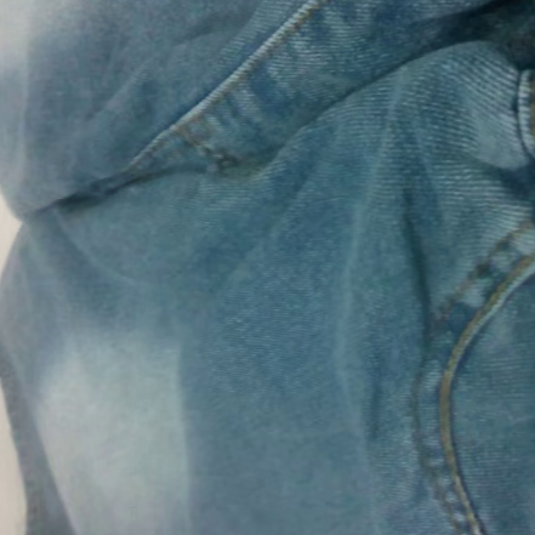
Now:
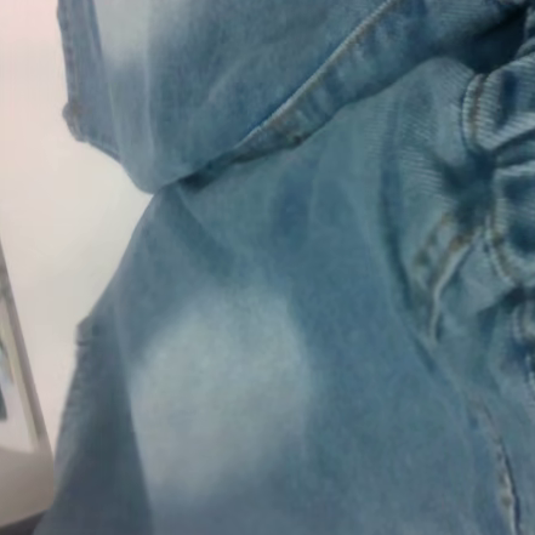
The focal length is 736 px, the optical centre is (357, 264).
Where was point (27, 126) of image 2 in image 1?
out of view
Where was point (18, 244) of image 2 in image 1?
out of view
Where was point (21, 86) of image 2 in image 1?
out of view
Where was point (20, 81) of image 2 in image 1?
out of view
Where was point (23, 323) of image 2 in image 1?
out of view
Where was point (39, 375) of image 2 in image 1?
out of view
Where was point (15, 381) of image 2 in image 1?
out of view
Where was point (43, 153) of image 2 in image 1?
out of view
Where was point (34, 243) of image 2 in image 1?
out of view
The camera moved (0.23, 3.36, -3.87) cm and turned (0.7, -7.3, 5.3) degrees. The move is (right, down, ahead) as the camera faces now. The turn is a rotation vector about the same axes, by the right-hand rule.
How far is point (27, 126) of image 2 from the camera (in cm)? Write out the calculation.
Match in image 1: out of view, so can't triangulate
Estimated depth ~ 69.3 cm
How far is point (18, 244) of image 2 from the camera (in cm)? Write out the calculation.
Match in image 1: out of view, so can't triangulate
Estimated depth ~ 80.8 cm
